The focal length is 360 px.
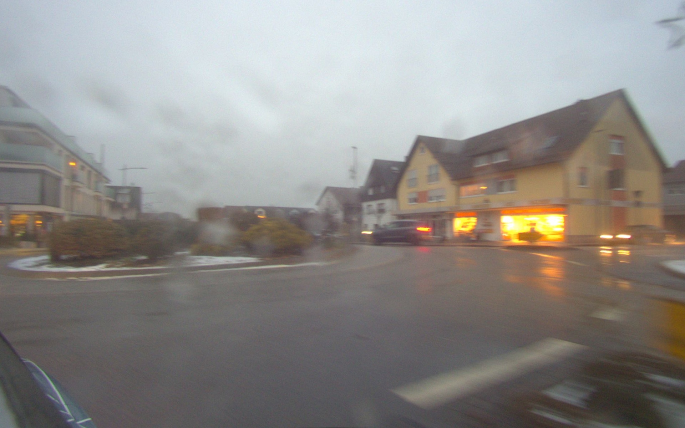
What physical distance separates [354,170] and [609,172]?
1985 centimetres

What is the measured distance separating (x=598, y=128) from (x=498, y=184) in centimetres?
835

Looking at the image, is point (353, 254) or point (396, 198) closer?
point (353, 254)

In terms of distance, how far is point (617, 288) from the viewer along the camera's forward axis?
285 inches

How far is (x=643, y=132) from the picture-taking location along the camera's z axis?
98.4ft

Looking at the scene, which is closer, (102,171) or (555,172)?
(555,172)

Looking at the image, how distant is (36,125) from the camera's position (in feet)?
94.6

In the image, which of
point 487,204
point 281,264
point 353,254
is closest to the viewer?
point 281,264

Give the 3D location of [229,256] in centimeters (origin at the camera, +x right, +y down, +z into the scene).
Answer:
(-349, 137, 1155)

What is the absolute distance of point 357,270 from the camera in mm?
10195

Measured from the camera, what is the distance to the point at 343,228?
14.3 metres

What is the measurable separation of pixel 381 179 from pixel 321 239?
135ft

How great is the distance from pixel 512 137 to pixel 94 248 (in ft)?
117

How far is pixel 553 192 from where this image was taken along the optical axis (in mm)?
27427

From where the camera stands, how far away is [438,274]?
379 inches

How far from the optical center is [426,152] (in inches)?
1661

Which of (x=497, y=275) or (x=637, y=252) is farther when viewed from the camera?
(x=637, y=252)

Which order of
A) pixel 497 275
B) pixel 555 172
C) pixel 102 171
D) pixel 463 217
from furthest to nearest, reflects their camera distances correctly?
1. pixel 102 171
2. pixel 463 217
3. pixel 555 172
4. pixel 497 275

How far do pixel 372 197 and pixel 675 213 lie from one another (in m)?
35.2

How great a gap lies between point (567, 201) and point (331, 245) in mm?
20479

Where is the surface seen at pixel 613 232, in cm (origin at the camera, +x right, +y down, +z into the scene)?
(1795, 126, 2314)

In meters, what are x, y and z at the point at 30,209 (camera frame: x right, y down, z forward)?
(-23.77, -0.23, 27.54)

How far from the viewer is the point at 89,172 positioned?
4659cm
